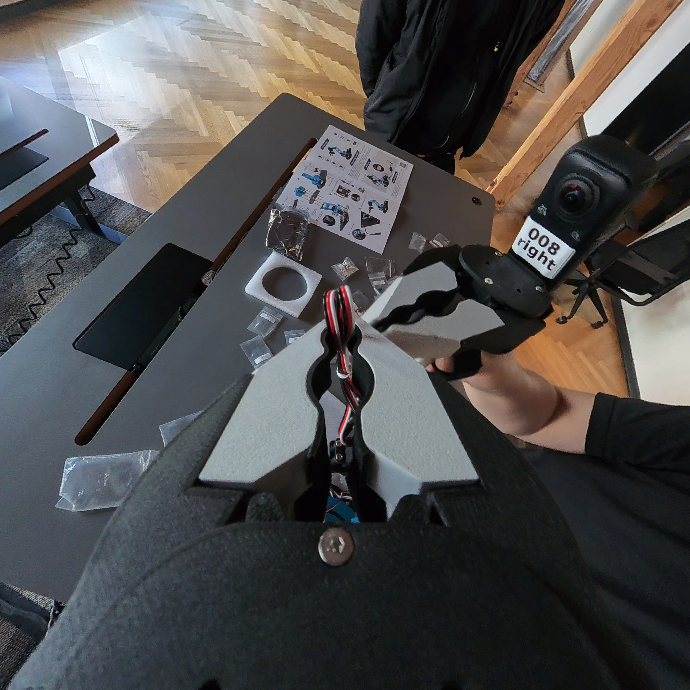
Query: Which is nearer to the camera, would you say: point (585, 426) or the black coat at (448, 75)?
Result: point (585, 426)
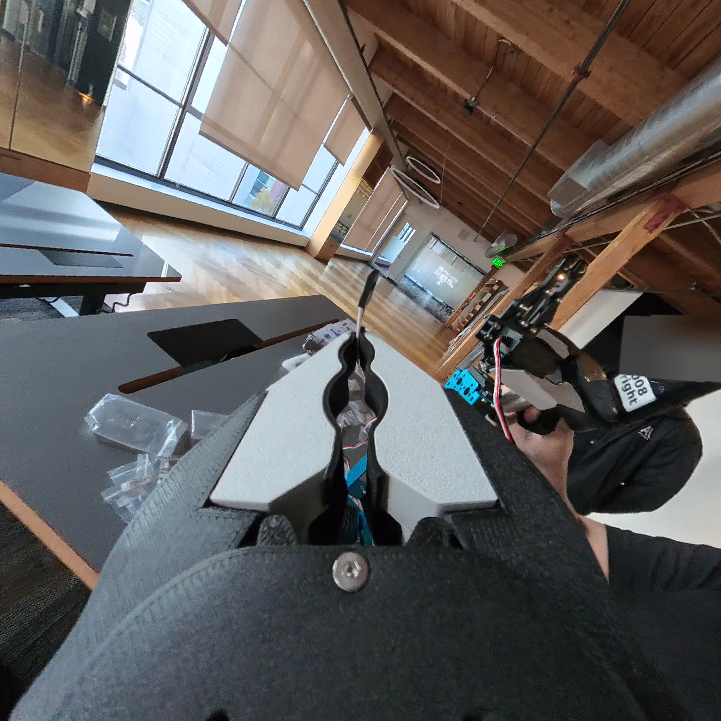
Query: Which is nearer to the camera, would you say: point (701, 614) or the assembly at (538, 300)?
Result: assembly at (538, 300)
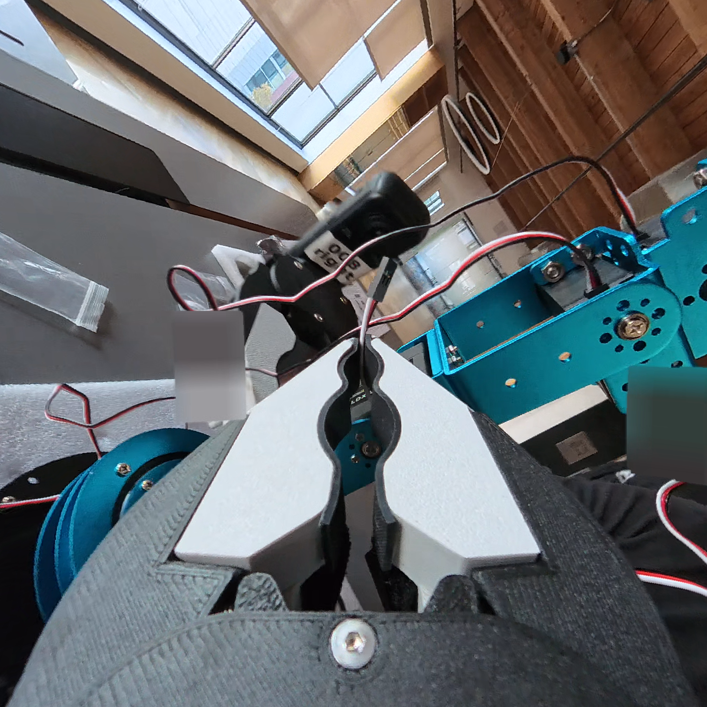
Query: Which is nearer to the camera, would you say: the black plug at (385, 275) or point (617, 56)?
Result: black plug at (385, 275)
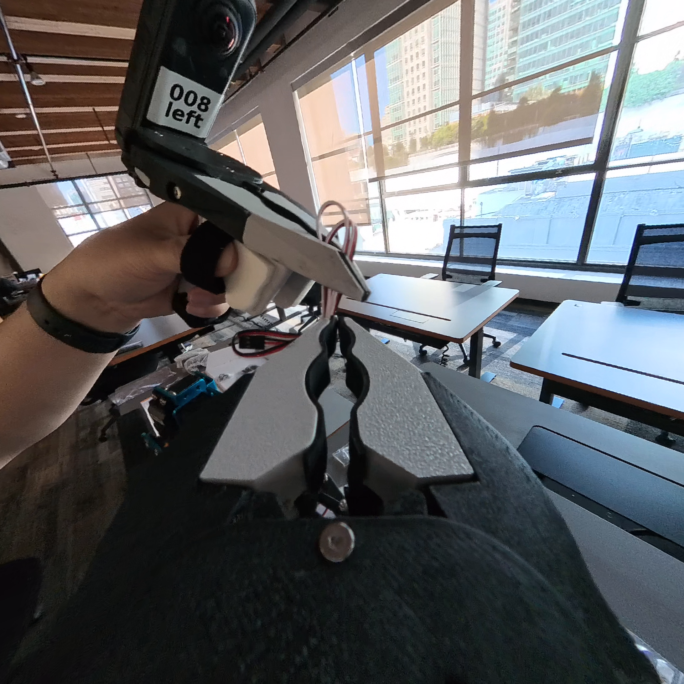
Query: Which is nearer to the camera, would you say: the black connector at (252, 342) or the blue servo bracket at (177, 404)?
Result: black connector
